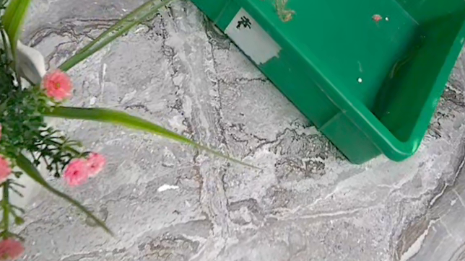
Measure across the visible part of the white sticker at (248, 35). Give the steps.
Real size ≈ 4.5 cm
Opposite edges: (232, 19), (271, 58)
Size in the image = sqrt((271 - 232)^2 + (58 - 19)^2) = 55 px
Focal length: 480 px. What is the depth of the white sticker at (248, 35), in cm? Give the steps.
Depth = focal length * real size / size in the image = 480 * 4.5 / 55 = 39.3 cm
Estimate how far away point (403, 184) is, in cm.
44.4
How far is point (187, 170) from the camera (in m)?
0.352
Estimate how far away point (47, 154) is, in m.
0.195
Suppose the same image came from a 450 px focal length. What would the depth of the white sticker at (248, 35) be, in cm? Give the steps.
Depth = focal length * real size / size in the image = 450 * 4.5 / 55 = 36.8 cm
